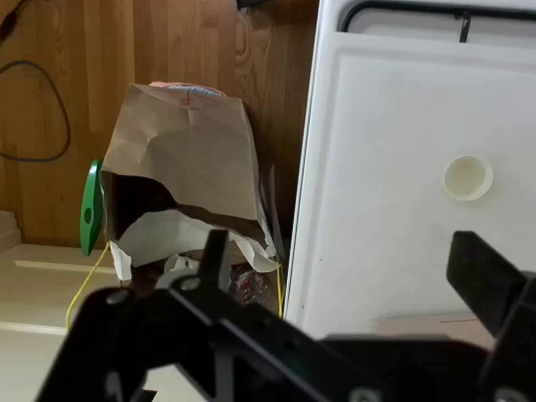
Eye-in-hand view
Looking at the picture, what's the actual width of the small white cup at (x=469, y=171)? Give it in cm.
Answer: approximately 4.8 centimeters
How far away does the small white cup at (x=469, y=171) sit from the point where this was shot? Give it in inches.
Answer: approximately 15.7 inches
